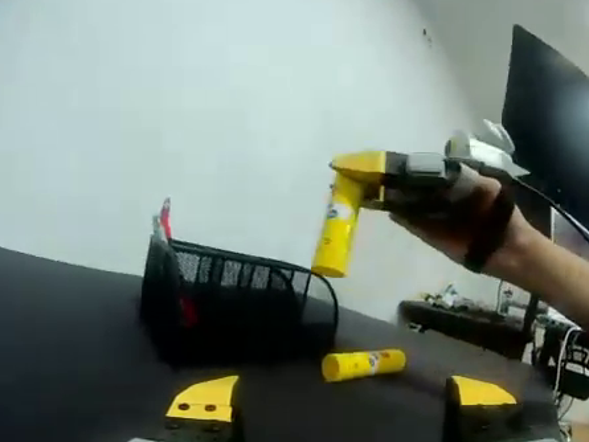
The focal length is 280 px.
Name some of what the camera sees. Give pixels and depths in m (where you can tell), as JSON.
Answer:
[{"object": "red pen", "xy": [164, 225], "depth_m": 0.308}, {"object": "desk", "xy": [491, 330], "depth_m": 0.900}, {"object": "yellow glue stick", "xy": [335, 226], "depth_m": 0.236}, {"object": "black table", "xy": [28, 336]}, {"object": "black mesh holder", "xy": [237, 316]}, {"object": "dark monitor", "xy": [568, 138]}]

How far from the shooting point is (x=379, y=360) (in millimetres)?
274

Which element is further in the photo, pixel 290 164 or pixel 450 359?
pixel 290 164

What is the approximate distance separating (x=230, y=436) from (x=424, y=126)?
1.490m

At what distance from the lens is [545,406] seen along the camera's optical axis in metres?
0.174

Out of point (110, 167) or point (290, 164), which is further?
point (290, 164)

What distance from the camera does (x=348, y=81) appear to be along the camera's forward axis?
2.979 ft

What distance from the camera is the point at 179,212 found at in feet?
1.929

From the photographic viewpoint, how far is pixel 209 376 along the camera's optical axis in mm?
208

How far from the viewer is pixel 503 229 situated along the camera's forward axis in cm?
20.1

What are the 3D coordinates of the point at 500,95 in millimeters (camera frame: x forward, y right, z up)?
(1686, 1631, 1121)

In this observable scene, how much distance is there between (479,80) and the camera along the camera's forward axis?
5.426ft

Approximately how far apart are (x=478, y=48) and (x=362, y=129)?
143.8 centimetres

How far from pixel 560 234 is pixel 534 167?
0.162m

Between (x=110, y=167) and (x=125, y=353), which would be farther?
(x=110, y=167)

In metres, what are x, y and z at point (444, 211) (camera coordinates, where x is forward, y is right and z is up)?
(0.240, 0.141, 0.013)

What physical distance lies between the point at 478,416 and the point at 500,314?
177.3 cm

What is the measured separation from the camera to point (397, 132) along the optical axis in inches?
44.08
